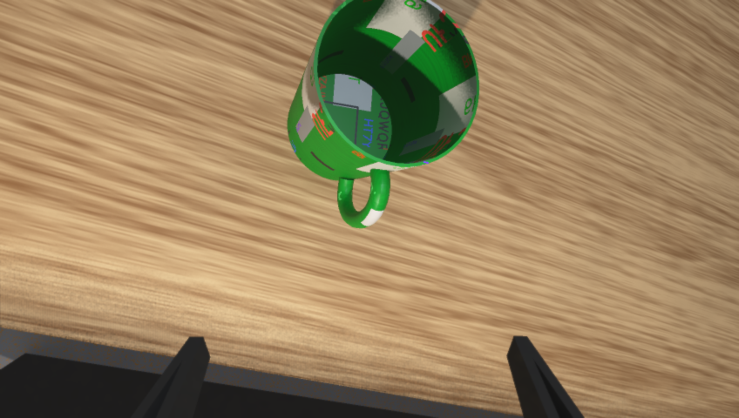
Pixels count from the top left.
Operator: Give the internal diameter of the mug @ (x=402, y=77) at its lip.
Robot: 81 mm.
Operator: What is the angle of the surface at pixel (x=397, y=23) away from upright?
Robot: 2°.
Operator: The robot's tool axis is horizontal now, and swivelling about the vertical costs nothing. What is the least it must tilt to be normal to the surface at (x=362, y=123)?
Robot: 90°.
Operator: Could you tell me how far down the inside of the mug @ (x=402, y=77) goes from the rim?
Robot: 104 mm.
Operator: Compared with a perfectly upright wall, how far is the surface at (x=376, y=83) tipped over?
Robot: 2°.
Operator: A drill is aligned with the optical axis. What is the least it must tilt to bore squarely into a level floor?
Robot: 19°.
